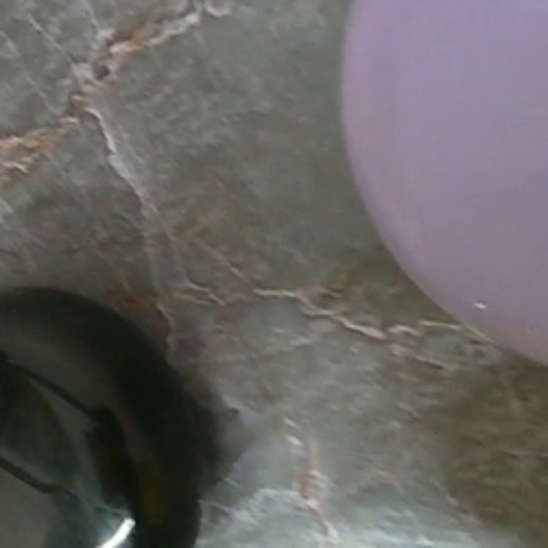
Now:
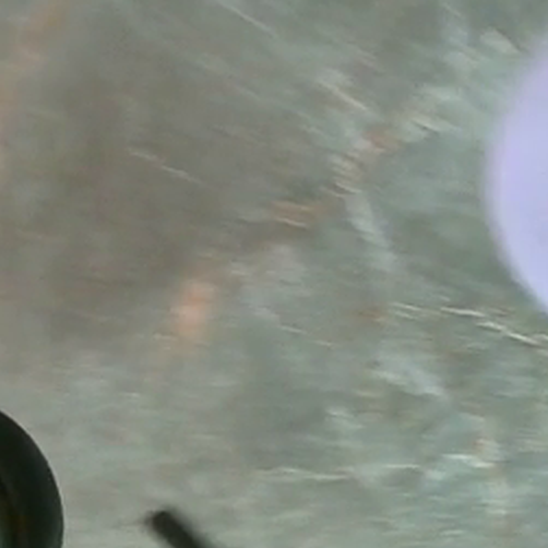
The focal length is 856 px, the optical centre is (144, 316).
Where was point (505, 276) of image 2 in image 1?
[339, 240]
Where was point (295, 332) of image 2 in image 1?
hidden
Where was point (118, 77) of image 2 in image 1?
out of view
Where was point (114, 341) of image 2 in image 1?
out of view
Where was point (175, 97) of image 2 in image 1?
out of view
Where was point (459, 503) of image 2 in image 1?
out of view
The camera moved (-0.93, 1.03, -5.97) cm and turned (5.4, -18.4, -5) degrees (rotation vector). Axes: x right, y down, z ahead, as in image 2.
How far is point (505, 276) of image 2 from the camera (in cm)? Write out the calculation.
Same point in image 1: (339, 240)
Lens distortion: small
With the camera's turn undone = (339, 240) rotated by (-5.4, 18.4, 5) degrees = (665, 349)
Disparity in x = 665 - 505 = 160 px
Pixels from centre = 665 - 144 = 521 px
Depth = (focal length * move right - pixels from centre * move ahead) / disparity = (856 * (-0.93) - 521 * (-5.97)) / 160 = (-796.08 - (-3110.37)) / 160 = 2314.29 / 160 = 14.5 cm
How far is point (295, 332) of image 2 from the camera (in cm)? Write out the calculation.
Same point in image 1: hidden, so can't triangulate
Depth ≈ 18.9 cm
